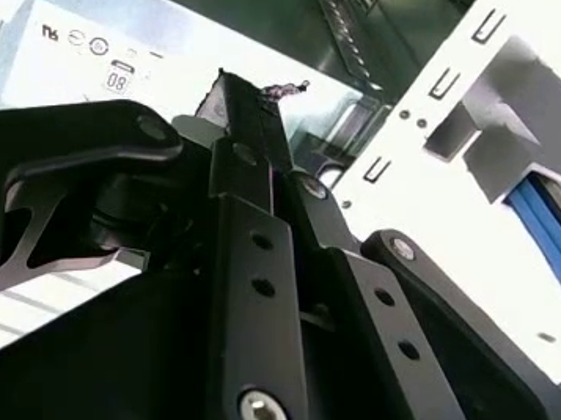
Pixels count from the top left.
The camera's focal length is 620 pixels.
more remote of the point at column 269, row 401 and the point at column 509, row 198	point at column 509, row 198
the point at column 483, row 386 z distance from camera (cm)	10.2
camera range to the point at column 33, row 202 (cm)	9.1
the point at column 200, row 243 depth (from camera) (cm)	9.6
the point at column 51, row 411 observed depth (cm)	6.2
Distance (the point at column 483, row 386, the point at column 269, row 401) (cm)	4.7
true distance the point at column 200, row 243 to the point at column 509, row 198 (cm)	33.8
